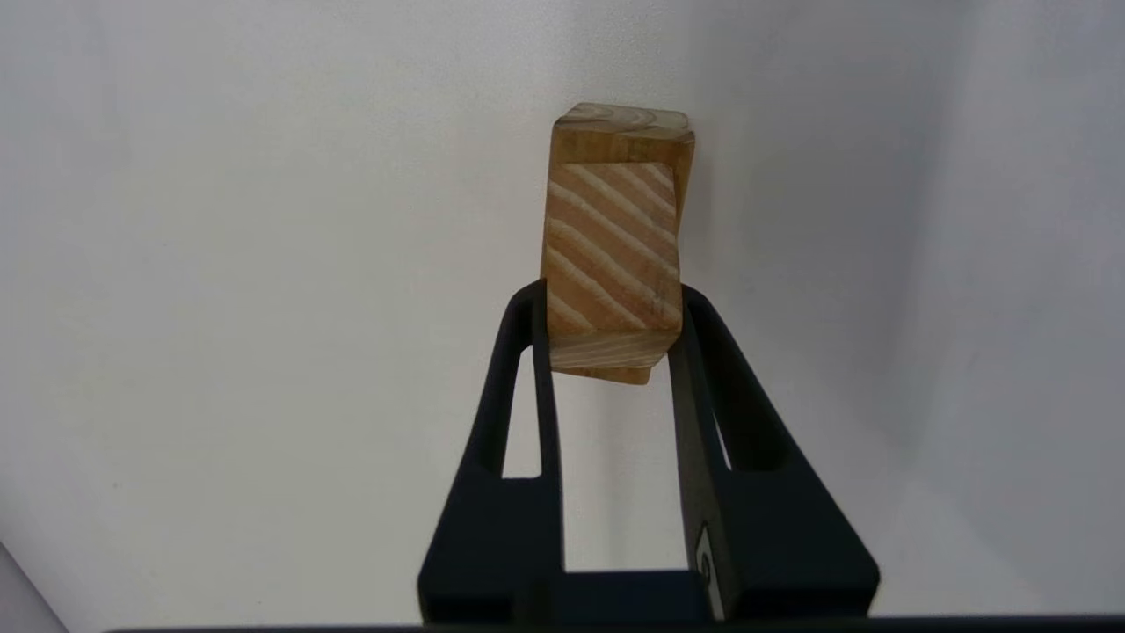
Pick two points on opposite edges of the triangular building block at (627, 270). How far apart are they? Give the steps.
Actual size ≈ 2.6 cm
Opposite edges: (543, 276), (677, 267)
Apparent size = √((677 − 543)² + (276 − 267)²) = 134 px
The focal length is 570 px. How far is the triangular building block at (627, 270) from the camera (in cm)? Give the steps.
Depth = focal length × actual size / apparent size = 570 × 2.6 / 134 = 11.1 cm
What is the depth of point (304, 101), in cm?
16.9
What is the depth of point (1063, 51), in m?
0.128
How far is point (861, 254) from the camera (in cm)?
15.7
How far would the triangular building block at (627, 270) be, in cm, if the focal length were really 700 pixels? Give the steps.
Depth = focal length × actual size / apparent size = 700 × 2.6 / 134 = 13.6 cm
